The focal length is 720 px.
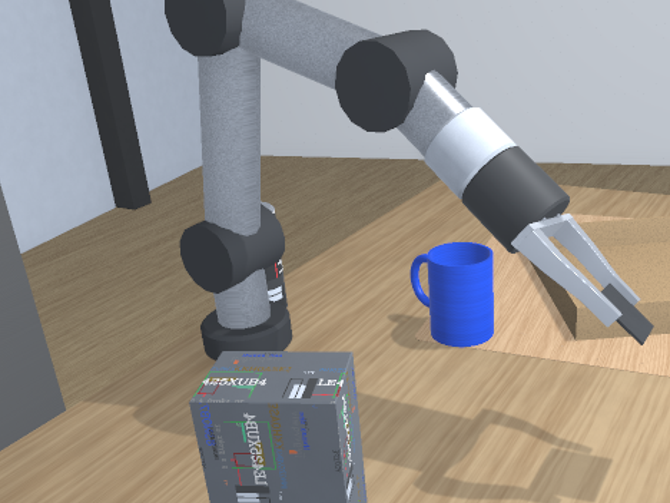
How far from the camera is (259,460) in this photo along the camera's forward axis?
0.420m

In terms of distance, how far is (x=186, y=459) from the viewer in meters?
0.637

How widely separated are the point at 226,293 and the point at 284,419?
37.8 cm

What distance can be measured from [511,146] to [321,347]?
1.105 ft

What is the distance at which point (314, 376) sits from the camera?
42.4 cm

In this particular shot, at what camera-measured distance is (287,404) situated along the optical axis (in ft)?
1.317

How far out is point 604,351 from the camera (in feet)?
2.390

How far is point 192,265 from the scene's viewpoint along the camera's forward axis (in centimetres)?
76.7

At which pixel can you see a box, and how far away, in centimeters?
(287, 482), 42.2 centimeters

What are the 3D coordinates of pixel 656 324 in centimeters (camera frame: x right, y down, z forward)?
(34.3, 7.8, 74.6)

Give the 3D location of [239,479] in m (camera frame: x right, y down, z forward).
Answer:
(-0.056, 0.135, 0.428)

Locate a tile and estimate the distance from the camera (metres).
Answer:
(629, 315), 0.535 metres

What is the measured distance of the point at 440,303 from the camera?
0.761m

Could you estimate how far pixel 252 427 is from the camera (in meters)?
0.412

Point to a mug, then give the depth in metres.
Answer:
[458, 293], 0.745 metres
